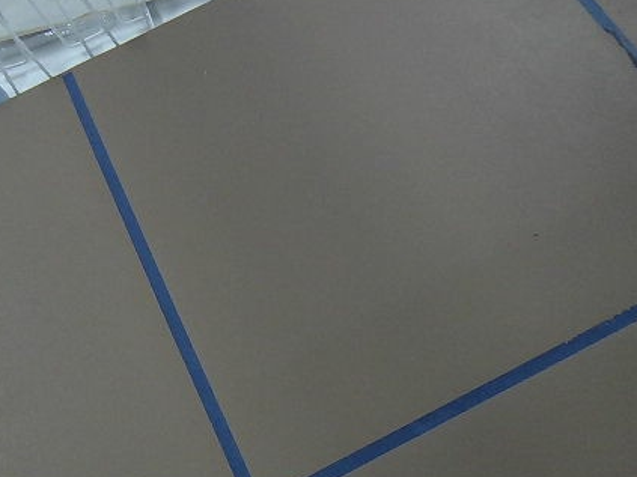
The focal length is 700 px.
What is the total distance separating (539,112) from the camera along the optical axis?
1.778ft

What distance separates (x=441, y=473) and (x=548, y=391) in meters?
0.089

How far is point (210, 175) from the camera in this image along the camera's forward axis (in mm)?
552

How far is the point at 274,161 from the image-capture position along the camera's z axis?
55.0 centimetres

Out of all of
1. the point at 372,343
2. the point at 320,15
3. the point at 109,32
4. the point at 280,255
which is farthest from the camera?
the point at 109,32

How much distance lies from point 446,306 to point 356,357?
7.3 cm

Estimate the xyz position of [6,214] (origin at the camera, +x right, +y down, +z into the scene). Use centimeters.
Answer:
(-25.0, -1.9, 55.8)

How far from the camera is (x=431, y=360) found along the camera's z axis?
475 millimetres

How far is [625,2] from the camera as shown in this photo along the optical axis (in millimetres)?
572

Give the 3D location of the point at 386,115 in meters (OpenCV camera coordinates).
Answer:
(0.053, -0.096, 0.556)

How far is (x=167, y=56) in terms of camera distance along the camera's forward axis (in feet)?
1.973

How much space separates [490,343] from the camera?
475 millimetres

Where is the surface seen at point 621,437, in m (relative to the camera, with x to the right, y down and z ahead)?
(0.193, 0.127, 0.443)

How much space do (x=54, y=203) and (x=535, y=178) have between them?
1.217 feet

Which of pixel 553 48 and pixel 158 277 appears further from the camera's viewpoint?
pixel 553 48

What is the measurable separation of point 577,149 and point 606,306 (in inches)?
4.79

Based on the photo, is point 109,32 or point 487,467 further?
point 109,32

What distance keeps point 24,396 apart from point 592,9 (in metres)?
0.527

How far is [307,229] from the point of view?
1.720ft

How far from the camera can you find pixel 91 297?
522 mm

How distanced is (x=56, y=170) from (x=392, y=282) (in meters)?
0.287

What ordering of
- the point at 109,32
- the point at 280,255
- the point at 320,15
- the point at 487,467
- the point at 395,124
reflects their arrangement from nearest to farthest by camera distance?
the point at 487,467 < the point at 280,255 < the point at 395,124 < the point at 320,15 < the point at 109,32

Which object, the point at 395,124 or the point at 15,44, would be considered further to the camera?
the point at 15,44
